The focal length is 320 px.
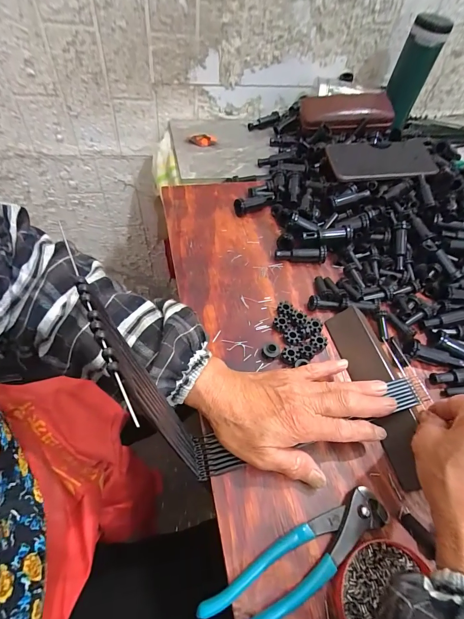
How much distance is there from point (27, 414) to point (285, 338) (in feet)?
1.166

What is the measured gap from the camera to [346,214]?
0.478 m

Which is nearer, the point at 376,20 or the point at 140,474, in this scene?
the point at 140,474

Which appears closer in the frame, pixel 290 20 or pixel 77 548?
pixel 77 548

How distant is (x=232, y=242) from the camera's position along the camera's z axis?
45.5 cm

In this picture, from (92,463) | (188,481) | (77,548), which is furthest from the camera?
(188,481)

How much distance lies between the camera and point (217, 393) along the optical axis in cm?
27.1

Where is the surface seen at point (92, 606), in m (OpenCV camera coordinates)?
(-0.152, 0.325, 0.327)

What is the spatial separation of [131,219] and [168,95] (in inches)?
12.04

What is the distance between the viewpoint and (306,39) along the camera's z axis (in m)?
0.596

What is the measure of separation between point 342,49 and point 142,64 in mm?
370

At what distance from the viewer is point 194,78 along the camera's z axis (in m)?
0.619

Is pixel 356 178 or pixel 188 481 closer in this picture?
pixel 356 178

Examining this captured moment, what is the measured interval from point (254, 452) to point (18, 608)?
0.590 feet

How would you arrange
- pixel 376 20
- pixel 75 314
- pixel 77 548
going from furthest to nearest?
pixel 376 20
pixel 77 548
pixel 75 314

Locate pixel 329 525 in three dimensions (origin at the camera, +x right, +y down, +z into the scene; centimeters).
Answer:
(8.2, 18.1, 25.1)

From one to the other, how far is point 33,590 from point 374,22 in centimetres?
89.1

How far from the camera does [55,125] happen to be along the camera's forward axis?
0.633 meters

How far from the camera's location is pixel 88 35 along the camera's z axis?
544 millimetres

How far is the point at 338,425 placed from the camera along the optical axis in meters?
0.267

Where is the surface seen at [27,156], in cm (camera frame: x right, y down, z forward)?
(-40.5, -30.1, 66.4)

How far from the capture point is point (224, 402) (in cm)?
26.7

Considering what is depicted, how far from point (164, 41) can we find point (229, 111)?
156mm
